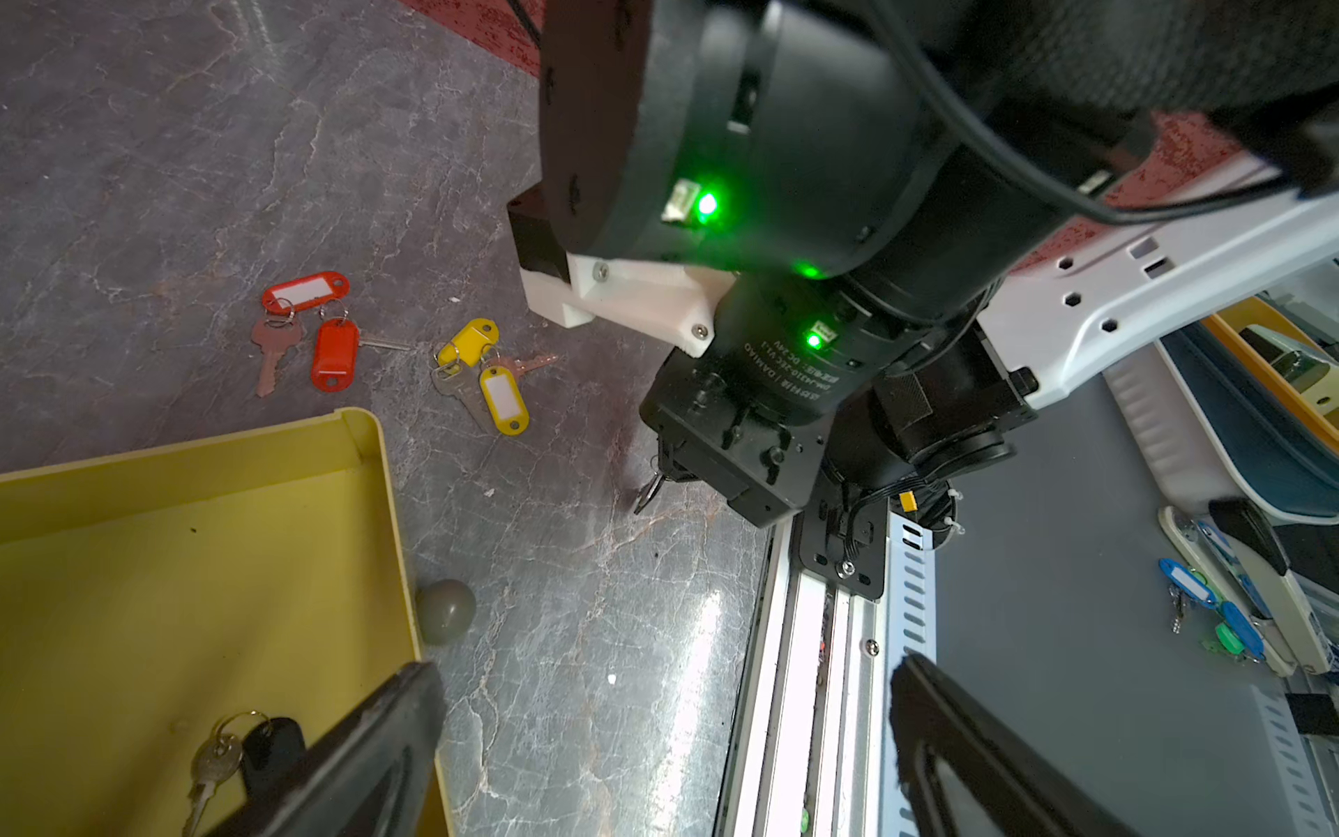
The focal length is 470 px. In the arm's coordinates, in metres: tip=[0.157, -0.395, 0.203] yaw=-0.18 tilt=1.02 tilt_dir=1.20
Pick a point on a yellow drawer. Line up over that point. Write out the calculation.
Yellow drawer: pixel (182, 565)
Spot straight below the gripper: (557, 694)
Offset right in the picture ≈ -0.186 m
Offset up in the picture ≈ 0.051 m
Picture right, in the arm's axes = (cos(yaw), sin(yaw)) = (cos(-0.18), sin(-0.18)) = (0.984, -0.179)
Picture up, in the arm's axes = (-sin(yaw), cos(yaw)) = (0.179, 0.984)
Move = offset right * picture right + offset up * picture up = -0.186 * (0.984, -0.179) + 0.051 * (0.179, 0.984) = (-0.174, 0.083) m
New position = tip + move = (0.157, -0.395) + (-0.174, 0.083) = (-0.017, -0.312) m
Length of the move = sqrt((-0.174)^2 + 0.083^2) = 0.193 m
Lined up to begin with (within 0.02 m)? 0.193 >= 0.02, so no
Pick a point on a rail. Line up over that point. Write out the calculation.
Rail: pixel (811, 653)
Spot straight below the gripper: (557, 694)
Offset right in the picture ≈ 0.164 m
Offset up in the picture ≈ 0.023 m
Picture right, in the arm's axes = (cos(yaw), sin(yaw)) = (cos(-0.18), sin(-0.18)) = (0.984, -0.179)
Picture up, in the arm's axes = (-sin(yaw), cos(yaw)) = (0.179, 0.984)
Move = offset right * picture right + offset up * picture up = 0.164 * (0.984, -0.179) + 0.023 * (0.179, 0.984) = (0.165, -0.007) m
New position = tip + move = (0.157, -0.395) + (0.165, -0.007) = (0.322, -0.402) m
Length of the move = sqrt(0.165^2 + (-0.007)^2) = 0.165 m
Lined up to begin with (within 0.02 m)? 0.165 >= 0.02, so no
